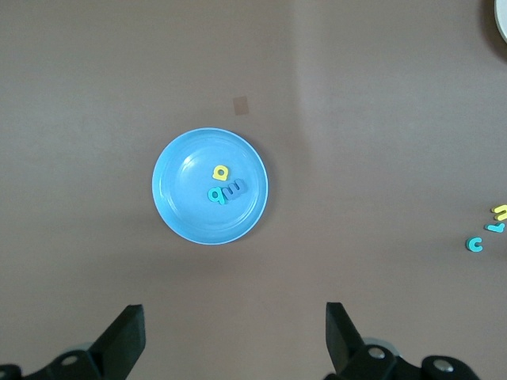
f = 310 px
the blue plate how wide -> Maybe 8 inches.
